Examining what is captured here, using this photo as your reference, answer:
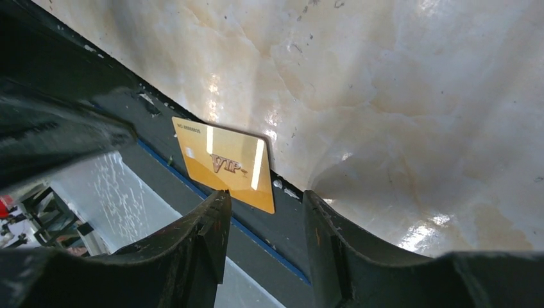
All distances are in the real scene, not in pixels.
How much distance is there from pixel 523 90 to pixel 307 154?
3.32 inches

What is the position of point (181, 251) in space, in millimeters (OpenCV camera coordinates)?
(-23, 24, 71)

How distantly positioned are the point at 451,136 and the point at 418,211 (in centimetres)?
3.7

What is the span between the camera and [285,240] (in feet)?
0.606

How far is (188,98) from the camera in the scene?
0.179 m

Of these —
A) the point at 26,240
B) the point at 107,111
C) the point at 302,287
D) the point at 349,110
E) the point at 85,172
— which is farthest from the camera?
the point at 26,240

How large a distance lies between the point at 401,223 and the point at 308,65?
8.2 cm

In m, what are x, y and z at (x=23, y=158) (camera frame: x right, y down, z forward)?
(-0.121, 0.001, 0.133)

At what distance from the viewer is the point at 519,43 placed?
0.243 ft

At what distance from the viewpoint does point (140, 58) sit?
0.192 meters

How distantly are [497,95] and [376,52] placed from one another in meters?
0.039

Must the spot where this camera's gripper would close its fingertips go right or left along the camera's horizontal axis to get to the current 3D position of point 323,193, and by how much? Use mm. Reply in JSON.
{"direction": "right", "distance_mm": 31}

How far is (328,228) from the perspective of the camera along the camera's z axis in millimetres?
90

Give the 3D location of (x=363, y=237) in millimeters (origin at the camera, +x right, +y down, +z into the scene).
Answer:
(27, 25, 83)

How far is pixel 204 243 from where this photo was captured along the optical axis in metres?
0.090

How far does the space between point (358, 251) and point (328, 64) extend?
73mm

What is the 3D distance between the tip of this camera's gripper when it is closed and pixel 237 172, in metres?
0.039

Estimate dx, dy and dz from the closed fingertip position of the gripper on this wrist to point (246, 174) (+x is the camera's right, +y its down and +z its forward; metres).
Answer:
(-0.012, -0.008, 0.028)

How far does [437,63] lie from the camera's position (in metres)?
0.088

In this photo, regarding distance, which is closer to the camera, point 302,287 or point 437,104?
point 437,104

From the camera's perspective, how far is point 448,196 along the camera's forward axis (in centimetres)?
10.6

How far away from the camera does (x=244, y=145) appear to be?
16.5 cm

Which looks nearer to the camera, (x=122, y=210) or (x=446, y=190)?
(x=446, y=190)

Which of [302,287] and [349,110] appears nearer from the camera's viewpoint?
[349,110]

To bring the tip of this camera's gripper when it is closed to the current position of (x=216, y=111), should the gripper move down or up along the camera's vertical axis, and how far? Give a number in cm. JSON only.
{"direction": "up", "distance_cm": 4.7}

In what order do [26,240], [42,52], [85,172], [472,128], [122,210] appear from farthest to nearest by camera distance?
[26,240] > [85,172] > [122,210] > [42,52] > [472,128]

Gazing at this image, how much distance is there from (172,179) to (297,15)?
17.7 centimetres
